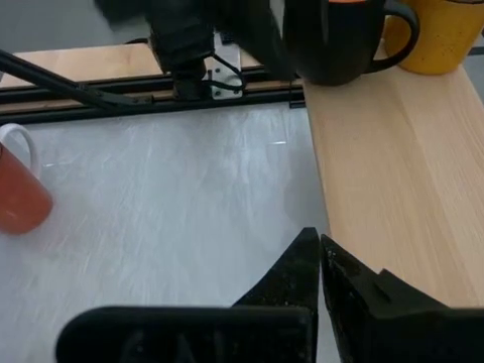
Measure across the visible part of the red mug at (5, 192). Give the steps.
True size ~ 13.6 cm
Edge pixels: (5, 125), (5, 232)
Apparent size = 232 - 125 = 107 px
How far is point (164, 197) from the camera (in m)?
0.473
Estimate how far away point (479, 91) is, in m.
1.712
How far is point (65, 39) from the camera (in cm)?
194.1
